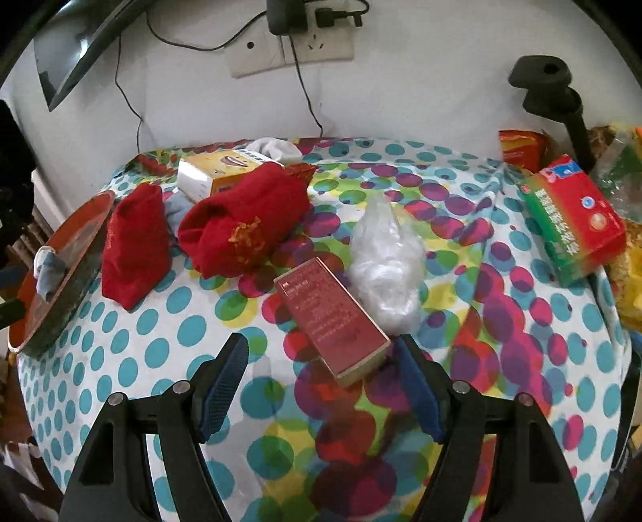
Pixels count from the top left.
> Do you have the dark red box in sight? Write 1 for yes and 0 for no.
1
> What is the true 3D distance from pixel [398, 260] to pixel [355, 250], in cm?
2.5 cm.
